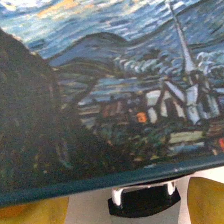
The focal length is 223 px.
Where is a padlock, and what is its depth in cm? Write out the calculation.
Pixel: (144, 217)
Edges: (111, 218), (179, 207)
Apparent span = √((179 - 111)² + (218 - 207)²) = 69 px
Real span ≈ 2.7 cm
Distance from the camera = focal length × real span / apparent span = 223 × 2.7 / 69 = 8.7 cm
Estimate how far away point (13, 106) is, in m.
0.05
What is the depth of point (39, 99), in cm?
5.4
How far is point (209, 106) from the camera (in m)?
0.06
